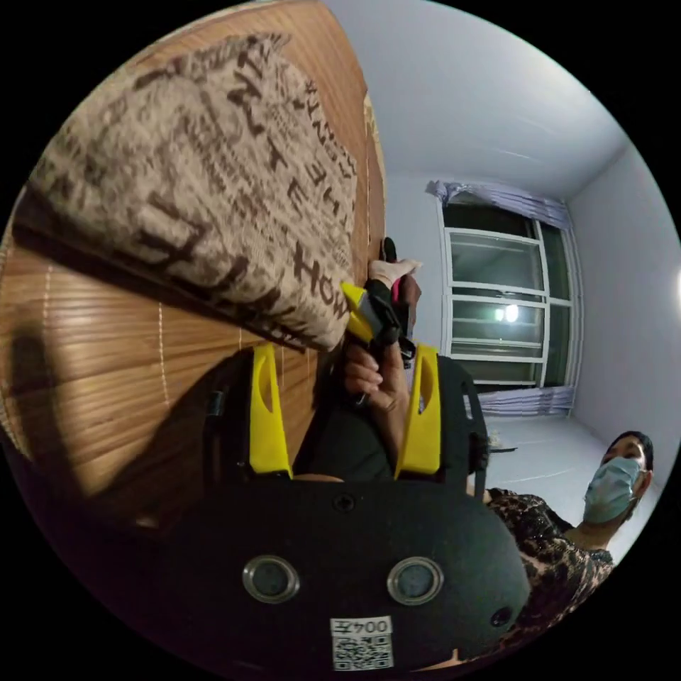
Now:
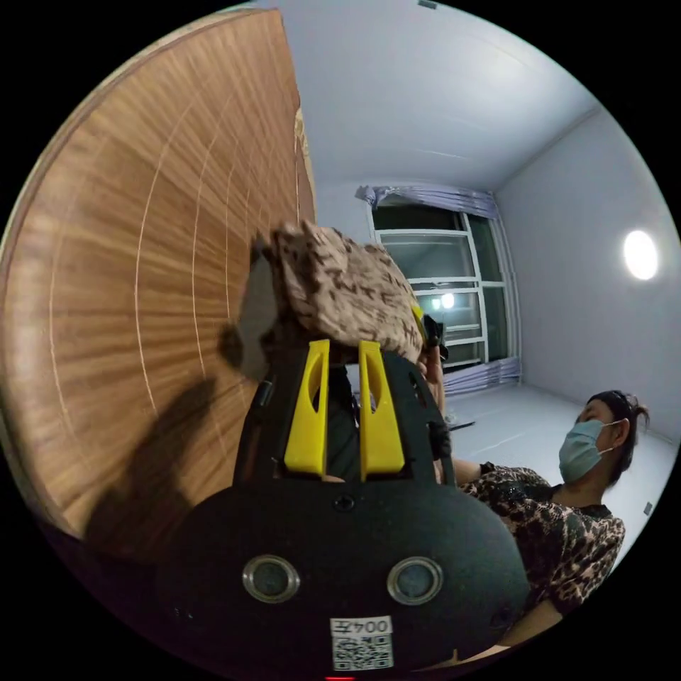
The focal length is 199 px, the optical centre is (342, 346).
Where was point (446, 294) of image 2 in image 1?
[511, 305]
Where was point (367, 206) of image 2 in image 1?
[437, 201]
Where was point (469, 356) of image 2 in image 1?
[524, 377]
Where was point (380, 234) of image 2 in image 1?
[450, 232]
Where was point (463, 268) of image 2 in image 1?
[532, 280]
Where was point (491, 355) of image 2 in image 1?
[548, 380]
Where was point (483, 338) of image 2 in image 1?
[542, 360]
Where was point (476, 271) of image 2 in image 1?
[545, 285]
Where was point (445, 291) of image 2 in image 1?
[510, 302]
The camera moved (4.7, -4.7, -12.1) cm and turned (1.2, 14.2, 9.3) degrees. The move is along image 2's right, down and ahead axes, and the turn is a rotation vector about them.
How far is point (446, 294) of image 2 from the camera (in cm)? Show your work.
Same point in image 1: (511, 305)
Lens distortion: too large to triangulate
Depth ≈ 301.6 cm
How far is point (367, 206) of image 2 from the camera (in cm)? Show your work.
Same point in image 1: (437, 201)
Lens distortion: too large to triangulate
Depth ≈ 275.0 cm
